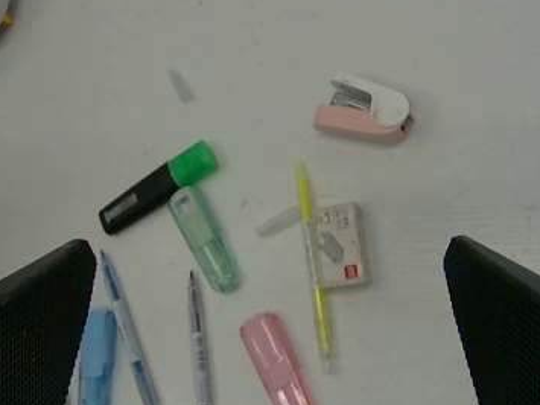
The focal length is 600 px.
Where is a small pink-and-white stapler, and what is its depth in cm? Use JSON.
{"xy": [365, 110], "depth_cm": 40.2}
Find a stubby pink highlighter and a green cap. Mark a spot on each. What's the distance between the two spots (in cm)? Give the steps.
Stubby pink highlighter: pixel (280, 376), depth ≈ 38.3 cm
Green cap: pixel (193, 163), depth ≈ 44.9 cm
Offset in the image plane ≈ 15.1 cm
Depth offset = 44.9 − 38.3 = 6.6 cm
Total distance = √(offset in the image plane² + depth offset²) = √(15.1² + 6.6²) = 16.5 cm
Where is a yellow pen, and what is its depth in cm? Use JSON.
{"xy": [312, 262], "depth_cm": 40.1}
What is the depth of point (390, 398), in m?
0.36
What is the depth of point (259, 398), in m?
0.40
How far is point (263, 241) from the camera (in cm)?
42.7
